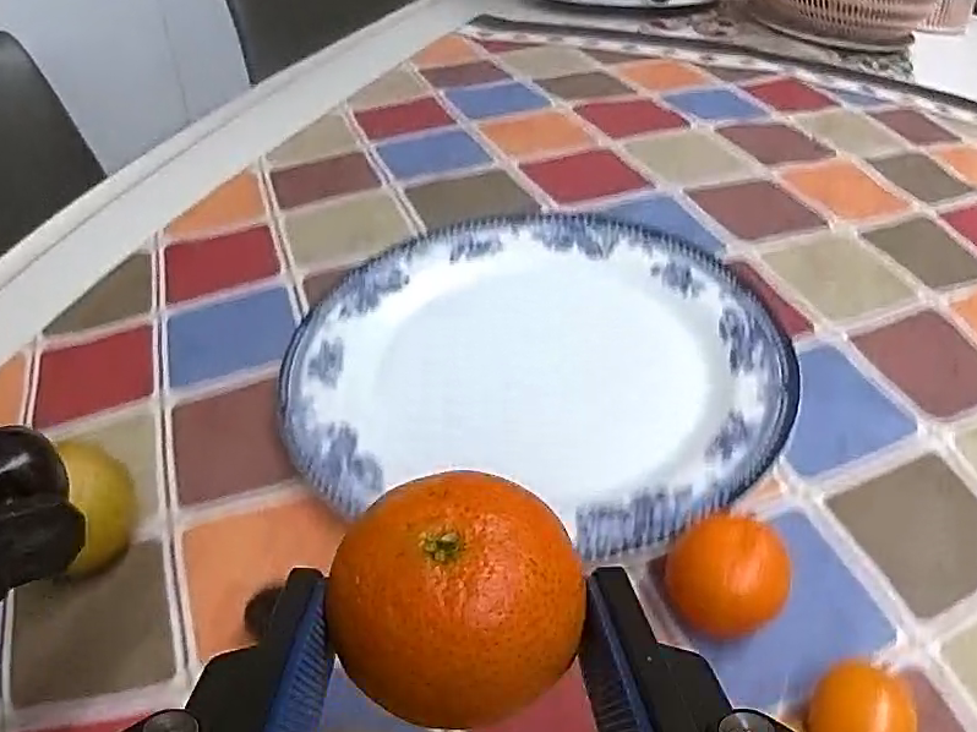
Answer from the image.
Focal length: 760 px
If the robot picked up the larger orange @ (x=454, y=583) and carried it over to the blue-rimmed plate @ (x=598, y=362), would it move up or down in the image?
up

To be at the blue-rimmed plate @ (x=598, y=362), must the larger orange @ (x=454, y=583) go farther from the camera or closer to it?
farther

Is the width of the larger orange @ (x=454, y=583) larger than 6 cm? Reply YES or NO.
NO

